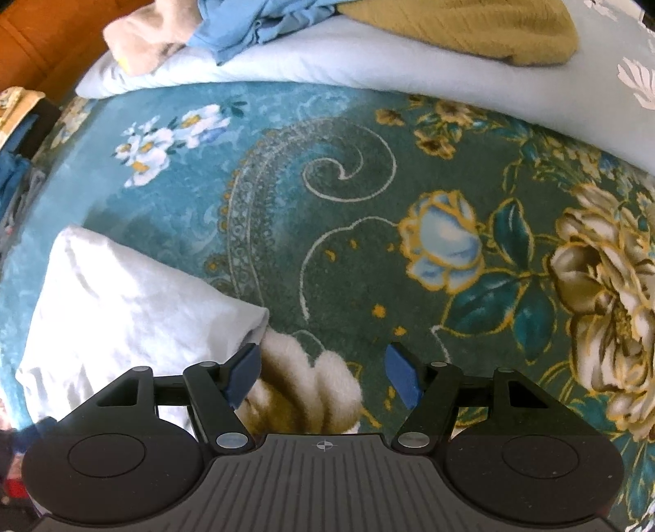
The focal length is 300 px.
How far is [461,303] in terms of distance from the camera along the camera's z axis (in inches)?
7.76

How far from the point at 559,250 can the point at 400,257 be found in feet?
0.442

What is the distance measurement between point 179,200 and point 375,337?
0.240 m

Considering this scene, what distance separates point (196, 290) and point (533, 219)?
275mm

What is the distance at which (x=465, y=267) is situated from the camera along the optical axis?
0.205m

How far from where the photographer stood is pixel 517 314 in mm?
185

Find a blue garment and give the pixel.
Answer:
(262, 20)

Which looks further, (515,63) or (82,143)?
(82,143)

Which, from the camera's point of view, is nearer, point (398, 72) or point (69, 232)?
point (398, 72)

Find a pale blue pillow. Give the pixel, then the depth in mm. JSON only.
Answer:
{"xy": [369, 61], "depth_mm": 257}

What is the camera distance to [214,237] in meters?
0.259

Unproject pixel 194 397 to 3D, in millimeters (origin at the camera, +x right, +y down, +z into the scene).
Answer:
(-35, 32, 74)

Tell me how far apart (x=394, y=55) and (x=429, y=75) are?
4.3 centimetres

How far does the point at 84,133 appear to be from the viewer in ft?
1.444

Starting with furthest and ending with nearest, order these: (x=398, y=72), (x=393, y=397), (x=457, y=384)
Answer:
(x=398, y=72), (x=393, y=397), (x=457, y=384)

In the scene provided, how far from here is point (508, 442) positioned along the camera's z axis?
0.051 metres

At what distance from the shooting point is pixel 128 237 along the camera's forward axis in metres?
0.291

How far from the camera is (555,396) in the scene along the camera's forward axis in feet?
0.520

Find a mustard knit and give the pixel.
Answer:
[471,28]

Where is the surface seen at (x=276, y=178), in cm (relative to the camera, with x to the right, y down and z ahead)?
(-4.4, -9.4, 26.7)
